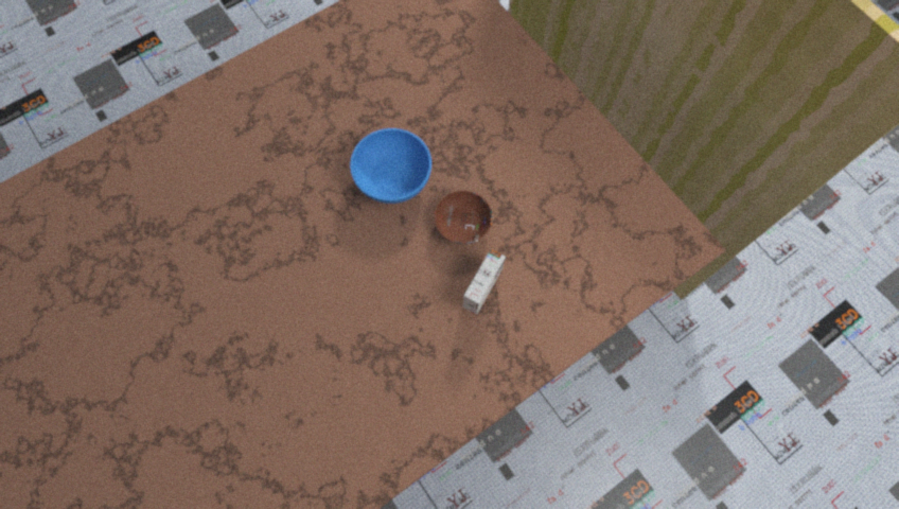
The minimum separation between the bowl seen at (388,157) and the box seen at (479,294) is 14.9 cm.
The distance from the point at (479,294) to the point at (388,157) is 29.4 cm.
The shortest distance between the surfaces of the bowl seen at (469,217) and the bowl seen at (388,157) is 3.3 cm.
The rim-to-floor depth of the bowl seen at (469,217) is 2.3 cm.
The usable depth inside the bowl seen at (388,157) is 4.2 cm.
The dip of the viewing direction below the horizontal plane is 70 deg.
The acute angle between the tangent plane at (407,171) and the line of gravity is 89 deg.
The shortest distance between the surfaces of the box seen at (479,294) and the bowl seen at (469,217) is 3.2 cm.
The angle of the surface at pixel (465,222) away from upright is 90 deg.
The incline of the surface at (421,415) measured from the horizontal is 0 deg.
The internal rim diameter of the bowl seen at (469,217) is 8.7 cm.
